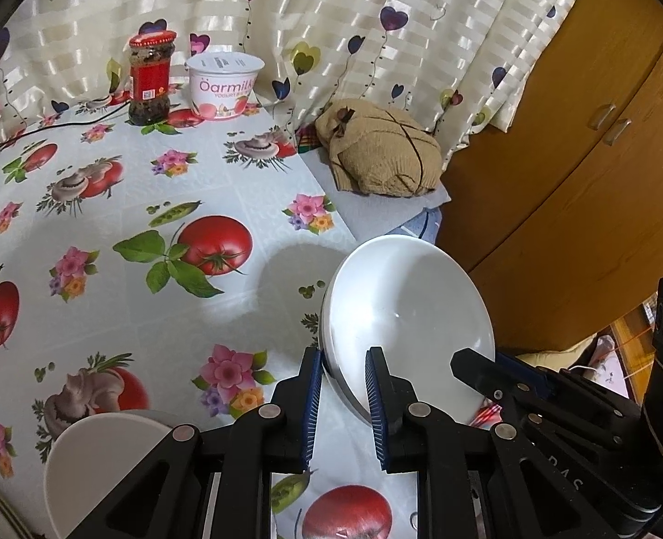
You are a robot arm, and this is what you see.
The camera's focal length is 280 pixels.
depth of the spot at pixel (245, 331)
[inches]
8.0 in

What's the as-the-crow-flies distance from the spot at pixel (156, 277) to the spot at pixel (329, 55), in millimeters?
507 mm

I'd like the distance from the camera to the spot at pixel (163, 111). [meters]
0.307 m

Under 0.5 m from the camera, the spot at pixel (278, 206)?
Yes

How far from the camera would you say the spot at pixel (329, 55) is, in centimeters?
44.1 cm

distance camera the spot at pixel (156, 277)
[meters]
0.200 m

